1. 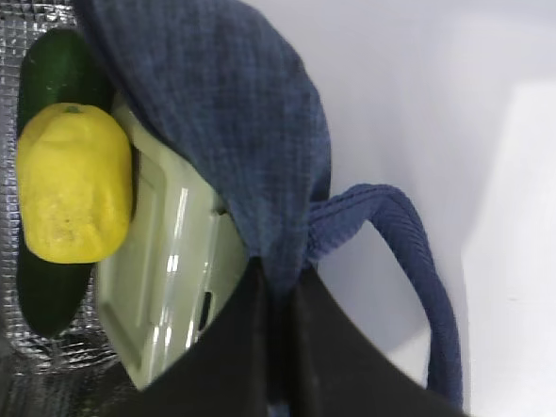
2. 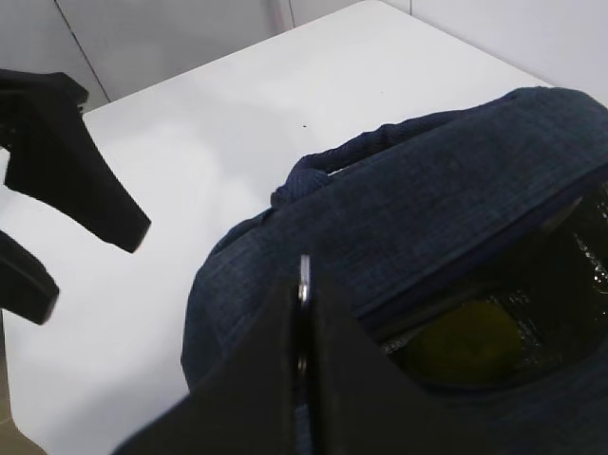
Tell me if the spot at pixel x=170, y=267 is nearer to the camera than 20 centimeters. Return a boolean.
false
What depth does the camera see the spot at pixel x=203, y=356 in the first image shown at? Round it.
8 centimeters
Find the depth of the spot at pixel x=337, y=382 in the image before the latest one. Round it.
7 centimeters
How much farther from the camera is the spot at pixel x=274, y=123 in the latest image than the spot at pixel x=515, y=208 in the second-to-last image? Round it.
41 centimeters
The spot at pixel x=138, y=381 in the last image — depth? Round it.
36 centimeters
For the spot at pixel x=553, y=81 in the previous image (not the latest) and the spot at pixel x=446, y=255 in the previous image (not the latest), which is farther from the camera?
the spot at pixel x=446, y=255 in the previous image (not the latest)
